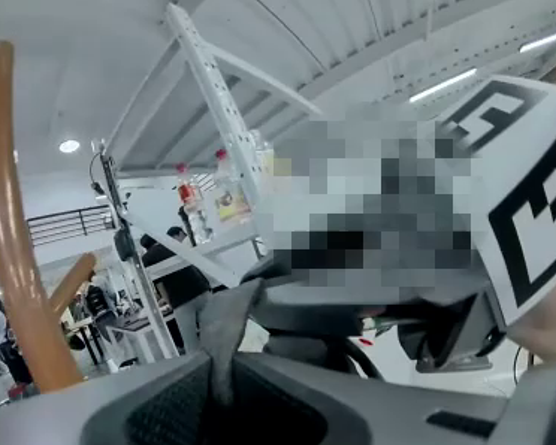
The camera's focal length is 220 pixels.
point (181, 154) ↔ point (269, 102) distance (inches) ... 16
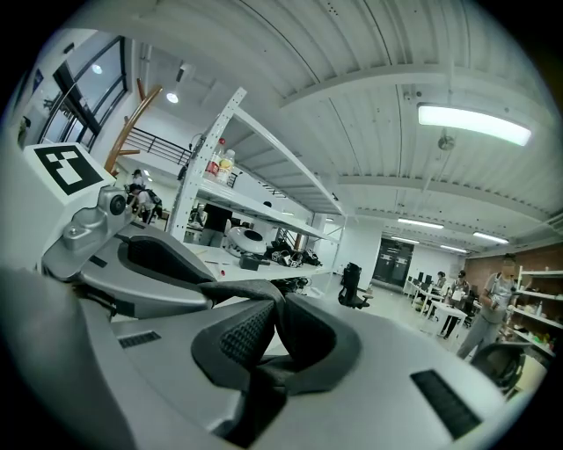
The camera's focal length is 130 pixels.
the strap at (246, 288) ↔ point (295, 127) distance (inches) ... 89
